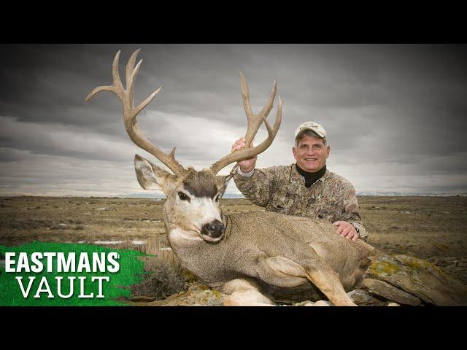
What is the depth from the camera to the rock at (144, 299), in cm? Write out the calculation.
Opposite edges: (130, 299), (155, 299)
Actual size across the view ≈ 36.2 cm
Size in pixels = 155 − 130 = 25 px
Focal length ≈ 350 px
Depth = focal length × actual size ÷ size in pixels = 350 × 36.2 ÷ 25 = 506.8 cm
